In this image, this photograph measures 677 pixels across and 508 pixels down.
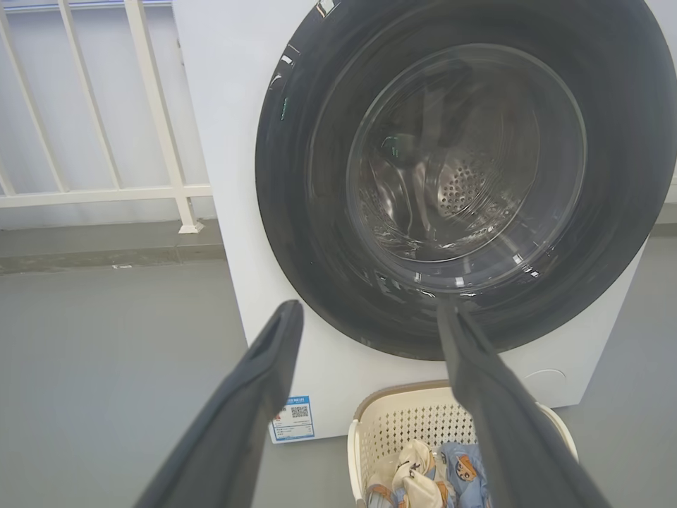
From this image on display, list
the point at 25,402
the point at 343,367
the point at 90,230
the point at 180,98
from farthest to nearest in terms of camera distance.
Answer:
the point at 90,230 > the point at 180,98 > the point at 25,402 > the point at 343,367

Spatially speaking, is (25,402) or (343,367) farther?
(25,402)

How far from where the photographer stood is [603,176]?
375mm

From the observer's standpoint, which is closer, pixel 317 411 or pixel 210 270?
pixel 317 411

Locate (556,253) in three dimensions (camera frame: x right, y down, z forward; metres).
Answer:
(0.289, 0.000, 0.431)

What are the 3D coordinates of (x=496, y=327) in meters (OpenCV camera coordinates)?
(0.215, 0.102, 0.456)

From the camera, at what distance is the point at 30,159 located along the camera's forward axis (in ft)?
3.569

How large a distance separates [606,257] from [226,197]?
47.0cm

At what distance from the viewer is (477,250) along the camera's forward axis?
0.487m

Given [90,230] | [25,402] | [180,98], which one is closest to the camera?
[25,402]

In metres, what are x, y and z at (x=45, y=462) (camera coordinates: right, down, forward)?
(-0.485, 0.346, 0.611)

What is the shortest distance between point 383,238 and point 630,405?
607 millimetres

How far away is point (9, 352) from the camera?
84.9cm

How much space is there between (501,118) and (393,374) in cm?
39.1

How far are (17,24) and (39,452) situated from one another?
1.032 metres

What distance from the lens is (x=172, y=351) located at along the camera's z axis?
83.1cm

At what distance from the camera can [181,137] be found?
107.7cm

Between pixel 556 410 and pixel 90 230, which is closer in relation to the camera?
pixel 556 410

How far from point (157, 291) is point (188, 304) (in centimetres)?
13.2

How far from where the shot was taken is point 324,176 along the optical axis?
1.245ft

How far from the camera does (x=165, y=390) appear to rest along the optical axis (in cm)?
73.5

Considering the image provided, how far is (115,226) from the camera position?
1.267 metres

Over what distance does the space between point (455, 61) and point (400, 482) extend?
51.7 cm
